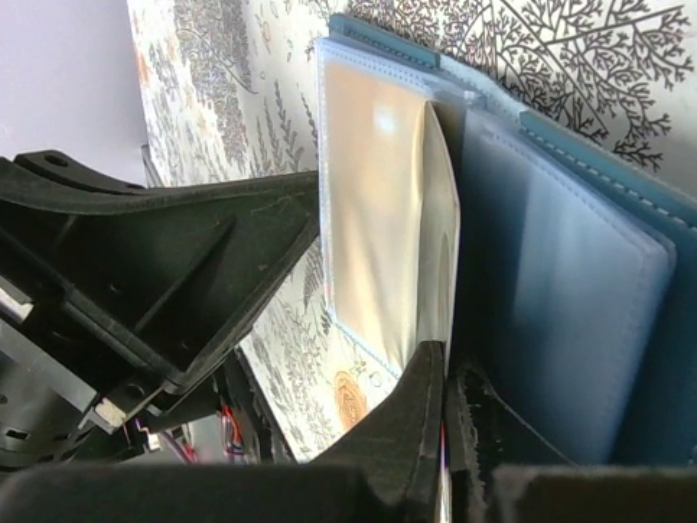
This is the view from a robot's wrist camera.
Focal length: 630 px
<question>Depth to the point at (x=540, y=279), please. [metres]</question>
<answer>0.102 metres.</answer>
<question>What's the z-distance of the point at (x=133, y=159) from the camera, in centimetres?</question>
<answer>70.9 centimetres.</answer>
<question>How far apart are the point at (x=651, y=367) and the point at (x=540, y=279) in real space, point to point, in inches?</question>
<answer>0.9 inches.</answer>
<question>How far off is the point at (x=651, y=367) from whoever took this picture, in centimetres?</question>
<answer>8.6 centimetres.</answer>
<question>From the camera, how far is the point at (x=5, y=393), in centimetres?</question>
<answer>23.3 centimetres.</answer>
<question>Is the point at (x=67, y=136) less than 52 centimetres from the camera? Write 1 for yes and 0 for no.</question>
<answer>0</answer>
